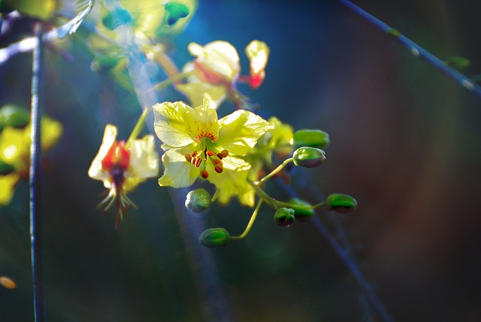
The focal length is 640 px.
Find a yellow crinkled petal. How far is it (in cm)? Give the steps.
Location: (101, 155)
Opposite edges: (97, 179), (111, 124)
Size in the image = √((111 − 97)² + (179 − 124)²) = 57 px
True size ≈ 1.1 cm
Depth = focal length × true size ÷ size in the image = 640 × 1.1 ÷ 57 = 12.4 cm
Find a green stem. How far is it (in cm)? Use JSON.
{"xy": [298, 205], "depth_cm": 12.1}
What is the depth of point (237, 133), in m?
0.13
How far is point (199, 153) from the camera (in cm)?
13.3
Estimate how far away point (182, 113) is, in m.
0.12
